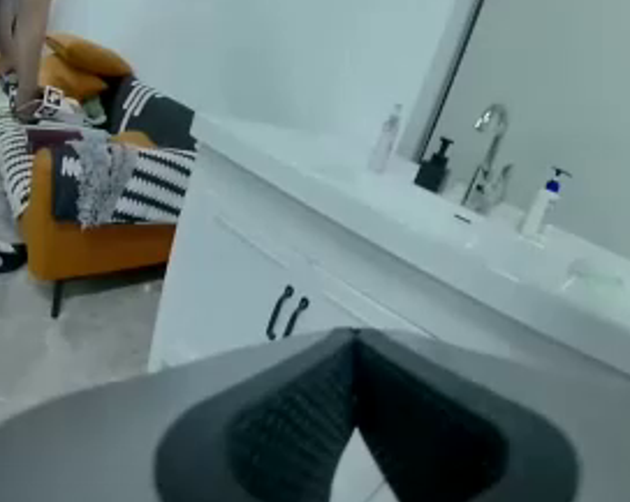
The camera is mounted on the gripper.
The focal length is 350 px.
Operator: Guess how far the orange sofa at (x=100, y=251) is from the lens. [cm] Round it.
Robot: Around 105 cm.
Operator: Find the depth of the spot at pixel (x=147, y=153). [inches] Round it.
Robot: Maybe 40 in.
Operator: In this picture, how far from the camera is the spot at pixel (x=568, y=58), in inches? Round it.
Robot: That's 30 in.
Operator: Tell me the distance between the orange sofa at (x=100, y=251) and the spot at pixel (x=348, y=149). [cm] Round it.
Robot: Approximately 84 cm.
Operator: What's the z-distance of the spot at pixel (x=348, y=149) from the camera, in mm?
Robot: Roughly 987 mm.
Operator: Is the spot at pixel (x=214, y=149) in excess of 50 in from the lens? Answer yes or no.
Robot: No.
